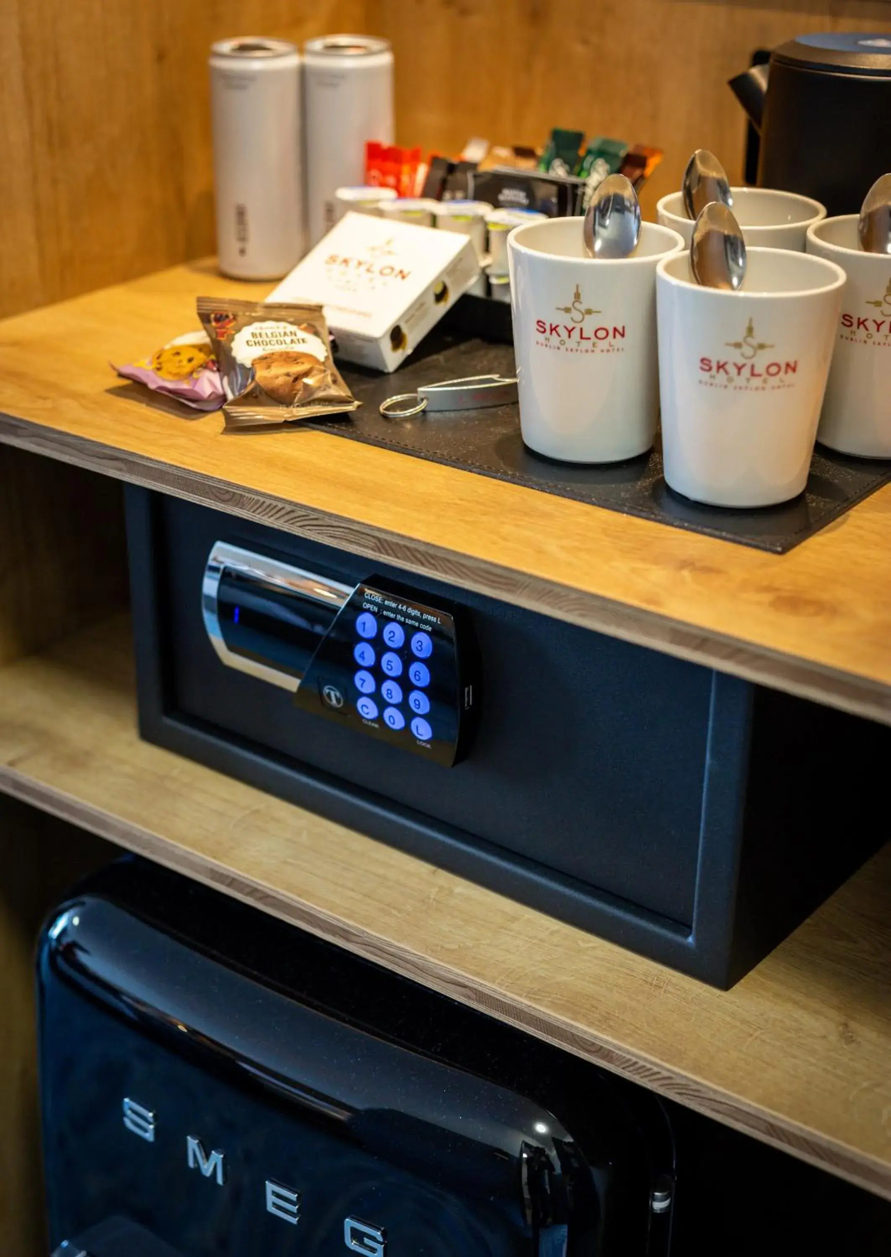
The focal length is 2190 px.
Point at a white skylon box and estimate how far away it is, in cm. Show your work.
Position in the image: (382, 285)
Endpoints: (272, 301), (477, 265)
Apparent span = √((477 − 272)² + (301 − 265)²) = 208 px
Physical span ≈ 11.7 cm
Distance from the camera = focal length × physical span / apparent span = 2190 × 11.7 / 208 = 123.2 cm
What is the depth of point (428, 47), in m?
1.49
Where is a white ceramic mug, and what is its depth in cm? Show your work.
Position in the image: (744, 375)
Endpoints: (721, 505), (767, 249)
Apparent span = √((767 − 721)² + (505 − 249)²) = 260 px
Physical span ≈ 12.1 cm
Distance from the camera = focal length × physical span / apparent span = 2190 × 12.1 / 260 = 101.9 cm
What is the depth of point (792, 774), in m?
1.05
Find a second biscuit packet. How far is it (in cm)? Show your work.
Position in the image: (273, 361)
Endpoints: (199, 297), (338, 414)
Apparent span = √((338 − 199)² + (414 − 297)²) = 182 px
Physical span ≈ 9.7 cm
Distance from the camera = focal length × physical span / apparent span = 2190 × 9.7 / 182 = 116.7 cm
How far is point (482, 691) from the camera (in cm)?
110.8
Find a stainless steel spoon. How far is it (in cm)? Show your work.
Position in the image: (718, 249)
Endpoints: (713, 201), (721, 287)
Apparent span = √((721 − 713)² + (287 − 201)²) = 86 px
Physical span ≈ 4.1 cm
Distance from the camera = focal length × physical span / apparent span = 2190 × 4.1 / 86 = 104.4 cm
